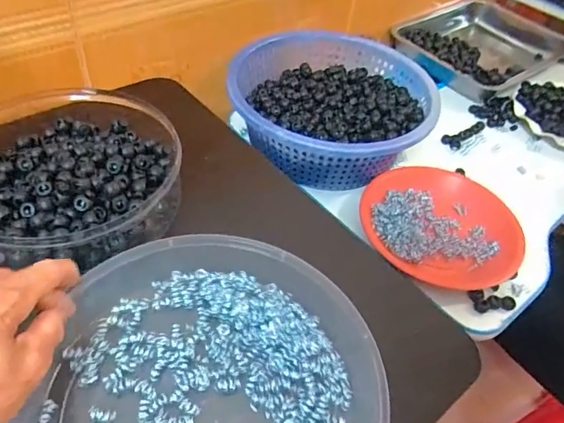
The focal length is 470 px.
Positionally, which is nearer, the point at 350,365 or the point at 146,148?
the point at 350,365

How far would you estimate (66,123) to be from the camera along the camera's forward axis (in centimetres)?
48.1

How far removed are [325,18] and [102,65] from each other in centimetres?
40.6

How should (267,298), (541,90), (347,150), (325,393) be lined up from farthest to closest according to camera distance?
(541,90)
(347,150)
(267,298)
(325,393)

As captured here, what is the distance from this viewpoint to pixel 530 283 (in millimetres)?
538

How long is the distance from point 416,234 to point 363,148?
0.12 metres

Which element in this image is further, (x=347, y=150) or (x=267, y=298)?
(x=347, y=150)

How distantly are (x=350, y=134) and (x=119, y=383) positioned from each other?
40.0 cm

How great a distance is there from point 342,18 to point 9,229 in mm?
630

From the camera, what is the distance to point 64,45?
1.659 ft

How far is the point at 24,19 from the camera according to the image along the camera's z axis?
1.527ft

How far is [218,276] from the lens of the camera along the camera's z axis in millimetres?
377

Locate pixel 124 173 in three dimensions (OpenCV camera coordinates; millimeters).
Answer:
(-143, -35, 425)

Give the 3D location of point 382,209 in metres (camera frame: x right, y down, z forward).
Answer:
(0.127, -0.002, 0.585)

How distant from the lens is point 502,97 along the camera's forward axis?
2.724 ft

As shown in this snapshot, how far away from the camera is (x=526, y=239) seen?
567 millimetres

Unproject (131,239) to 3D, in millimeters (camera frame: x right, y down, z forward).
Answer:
(-126, 24, 389)

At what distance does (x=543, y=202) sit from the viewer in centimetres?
66.3

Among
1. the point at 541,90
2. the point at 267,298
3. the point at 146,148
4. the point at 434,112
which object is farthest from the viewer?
the point at 541,90

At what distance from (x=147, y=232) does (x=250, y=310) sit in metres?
0.12

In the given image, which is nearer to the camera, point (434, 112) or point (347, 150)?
point (347, 150)

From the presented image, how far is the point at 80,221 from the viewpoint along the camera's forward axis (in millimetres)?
379

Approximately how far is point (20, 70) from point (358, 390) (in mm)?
459
